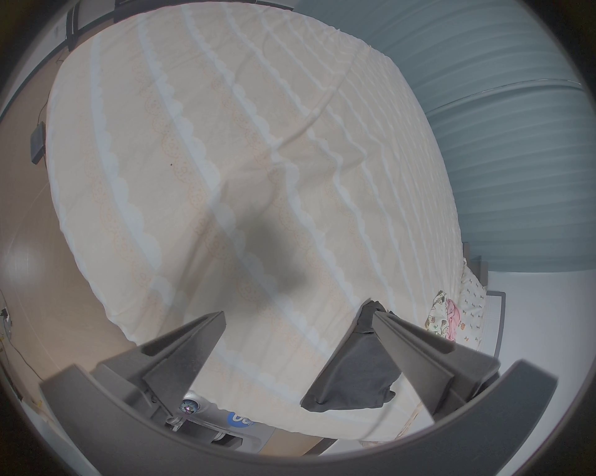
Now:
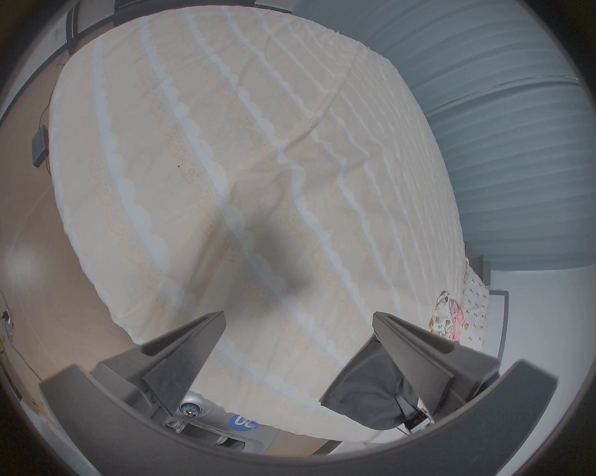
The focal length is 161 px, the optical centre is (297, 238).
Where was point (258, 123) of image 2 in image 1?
[253, 120]
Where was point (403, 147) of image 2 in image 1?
[402, 146]
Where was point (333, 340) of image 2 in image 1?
[326, 339]
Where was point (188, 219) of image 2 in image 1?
[180, 217]
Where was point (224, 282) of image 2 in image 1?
[216, 280]
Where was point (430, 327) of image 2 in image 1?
[426, 327]
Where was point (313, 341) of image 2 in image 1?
[305, 340]
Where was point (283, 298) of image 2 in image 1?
[275, 297]
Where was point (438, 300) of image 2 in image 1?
[434, 300]
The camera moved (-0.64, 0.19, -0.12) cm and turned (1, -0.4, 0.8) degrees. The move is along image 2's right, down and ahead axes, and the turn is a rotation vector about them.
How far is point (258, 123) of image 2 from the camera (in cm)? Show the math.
In image 1: (253, 120)
Lens distortion: too large to triangulate
Estimated depth: about 15.8 cm
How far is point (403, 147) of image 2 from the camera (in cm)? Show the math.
In image 1: (402, 146)
Lens distortion: too large to triangulate
Estimated depth: about 35.7 cm
